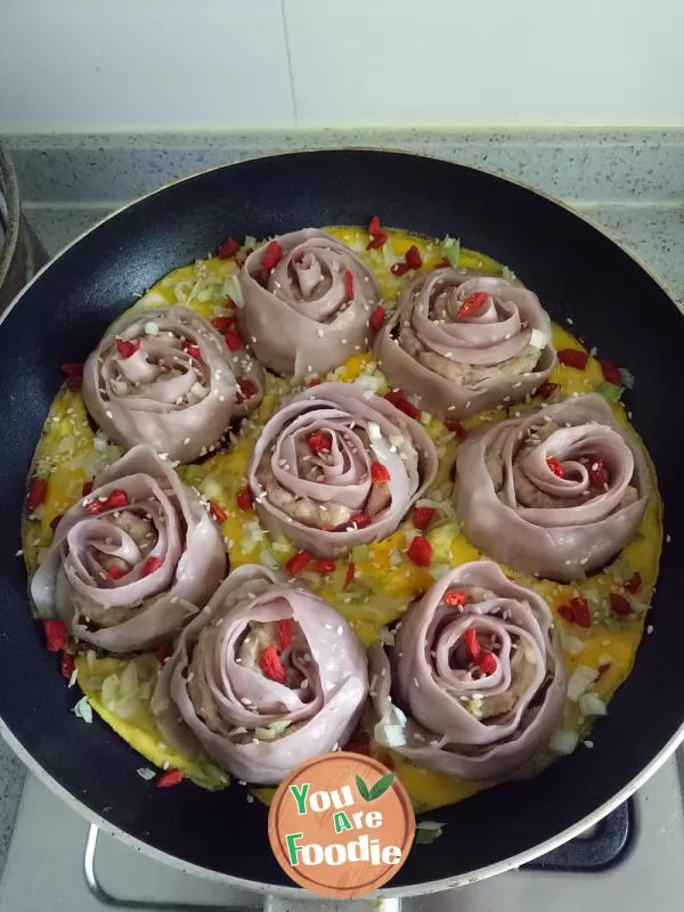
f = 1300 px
Give the depth of the rose-shaped dumpling @ column 262, row 678 relative to the camera. Use cm. Round it. Leave out the unit.
39

Who's closer to the camera, the spot at pixel column 75, row 530 or the spot at pixel column 620, row 83?
spot at pixel column 75, row 530

the depth at the yellow omelette @ column 374, row 560 in cm? Round it. Leave out the unit.
44

Compute the norm of the vector from the yellow omelette @ column 374, row 560 to the rose-shaped dumpling @ column 262, row 678. Use cm. Round it. Leave out the unit.
6

Work out how far the spot at pixel column 471, row 318 is from the camera's viewpoint. Use cm. Round it. Leave out the unit.
46

Camera distance of the spot at pixel column 343, row 673 in cm? Round it. Leave out the unit.
40

For the log: distance between the spot at pixel column 75, row 530 and the spot at pixel column 343, row 673 in cm? Round it. Leave out the unit.
10

